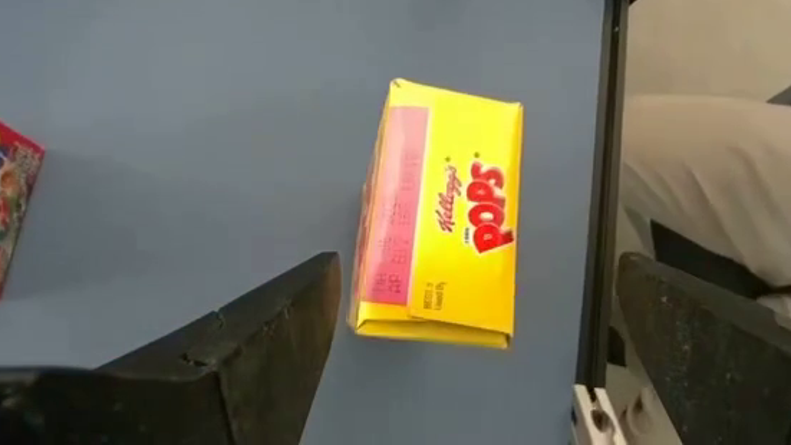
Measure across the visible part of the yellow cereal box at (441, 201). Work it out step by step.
True size ≈ 6.4 cm
Opposite edges: (429, 340), (452, 92)
Apparent size = √((452 − 429)² + (340 − 92)²) = 249 px
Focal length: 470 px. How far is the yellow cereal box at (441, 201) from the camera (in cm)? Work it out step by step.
Distance from the camera = focal length × true size ÷ apparent size = 470 × 6.4 ÷ 249 = 12.1 cm
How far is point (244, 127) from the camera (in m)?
0.243
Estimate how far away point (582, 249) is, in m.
0.275
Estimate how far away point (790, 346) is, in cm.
6.3
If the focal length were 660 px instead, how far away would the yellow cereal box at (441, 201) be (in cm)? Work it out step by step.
Distance from the camera = focal length × true size ÷ apparent size = 660 × 6.4 ÷ 249 = 17.0 cm
